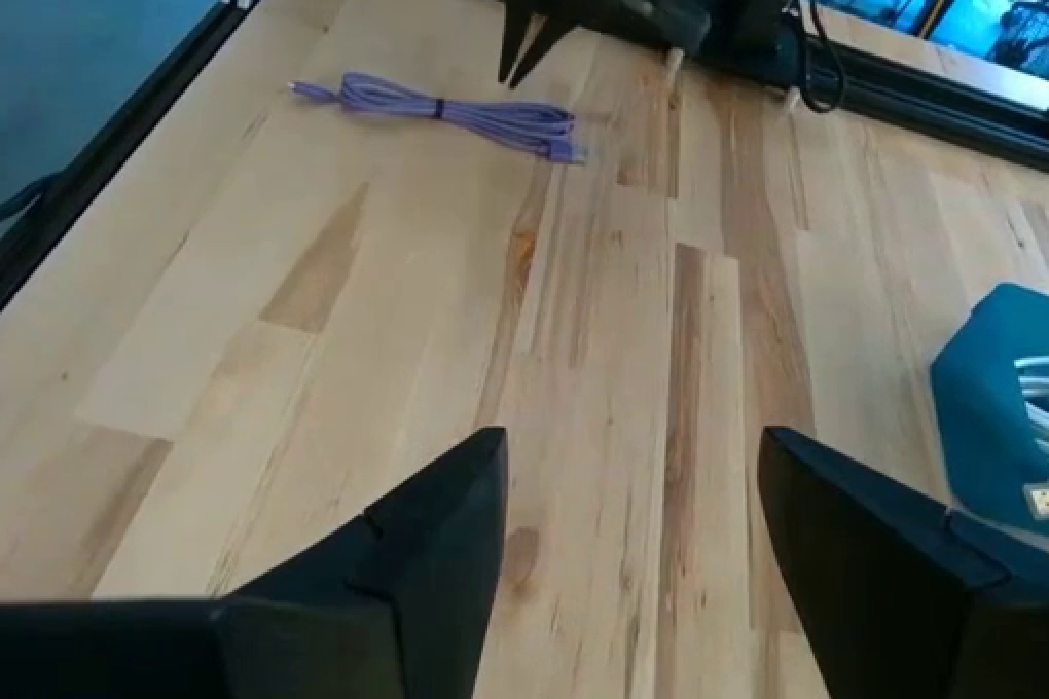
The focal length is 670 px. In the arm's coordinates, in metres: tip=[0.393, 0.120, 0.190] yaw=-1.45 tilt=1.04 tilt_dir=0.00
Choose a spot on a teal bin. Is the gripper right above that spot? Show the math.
Teal bin: pixel (1023, 325)
Going straight down, the gripper lands at: (506, 690)
Gap right in the image: about 0.271 m
Gap up in the image: about 0.184 m
Image right, in the arm's axes = (cos(yaw), sin(yaw)) = (cos(-1.45), sin(-1.45)) = (0.121, -0.993)
Image up, in the arm's axes = (-sin(yaw), cos(yaw)) = (0.993, 0.121)
Move = gap right * image right + gap up * image up = 0.271 * (0.121, -0.993) + 0.184 * (0.993, 0.121) = (0.216, -0.247) m
New position = tip + move = (0.393, 0.120) + (0.216, -0.247) = (0.609, -0.127) m
Distance to move = sqrt(0.216^2 + (-0.247)^2) = 0.328 m
Lined up (within 0.02 m)? 0.328 >= 0.02, so no
